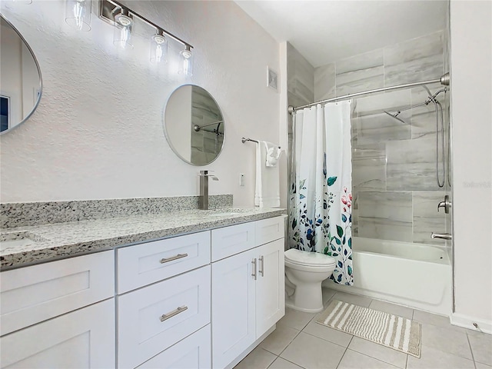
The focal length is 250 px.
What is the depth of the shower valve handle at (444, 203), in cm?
213.7
